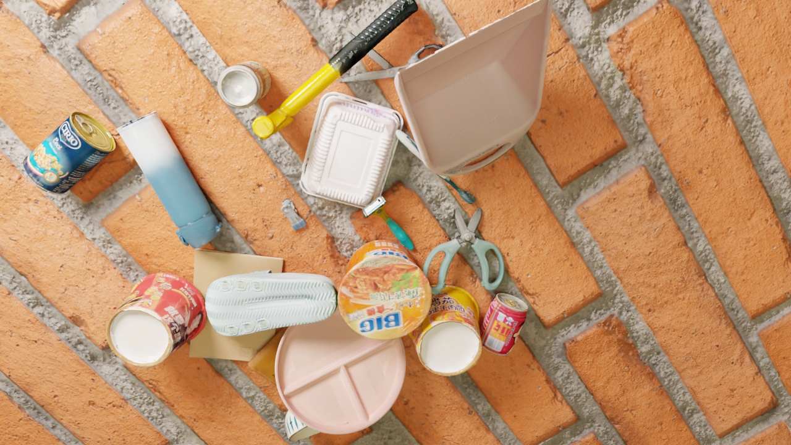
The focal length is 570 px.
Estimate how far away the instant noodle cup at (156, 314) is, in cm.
94.1
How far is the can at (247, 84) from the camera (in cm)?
82.3
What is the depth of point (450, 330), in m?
0.93
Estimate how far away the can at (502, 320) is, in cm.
101.5
